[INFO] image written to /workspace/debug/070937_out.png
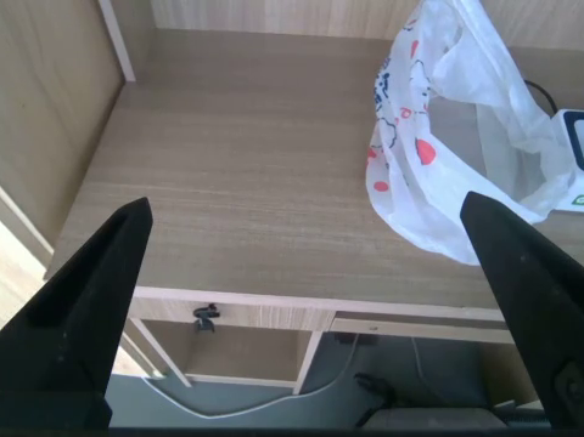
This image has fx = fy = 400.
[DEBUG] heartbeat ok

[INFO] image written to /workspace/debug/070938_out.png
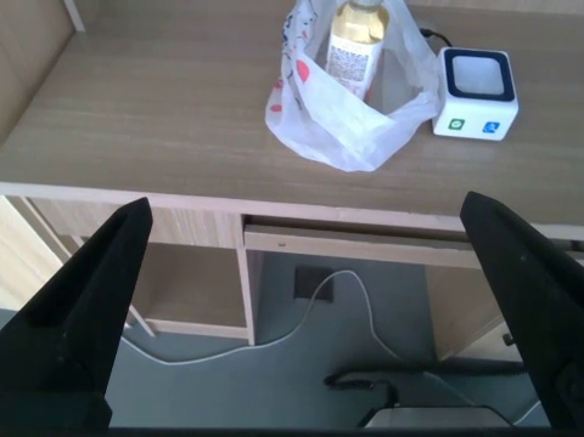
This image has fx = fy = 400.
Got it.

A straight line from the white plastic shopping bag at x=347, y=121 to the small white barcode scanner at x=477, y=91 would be 0.192m long.
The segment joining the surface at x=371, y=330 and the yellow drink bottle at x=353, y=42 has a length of 0.831m.
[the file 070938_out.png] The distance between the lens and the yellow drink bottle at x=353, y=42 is 0.458m.
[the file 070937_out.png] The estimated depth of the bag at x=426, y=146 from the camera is 0.402m.
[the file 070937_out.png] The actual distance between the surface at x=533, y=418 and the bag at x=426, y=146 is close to 0.928m.
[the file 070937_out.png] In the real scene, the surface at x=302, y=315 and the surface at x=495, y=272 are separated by 0.386m, point to point.
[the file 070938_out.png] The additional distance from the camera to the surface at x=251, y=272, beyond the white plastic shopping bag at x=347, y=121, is 0.311m.
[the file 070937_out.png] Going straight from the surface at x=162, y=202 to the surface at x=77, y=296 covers 0.388m.
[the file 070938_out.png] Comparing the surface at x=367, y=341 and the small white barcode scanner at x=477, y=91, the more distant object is the surface at x=367, y=341.
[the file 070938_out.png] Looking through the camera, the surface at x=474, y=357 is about 0.997m away.
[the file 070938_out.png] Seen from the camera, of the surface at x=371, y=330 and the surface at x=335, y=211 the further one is the surface at x=371, y=330.
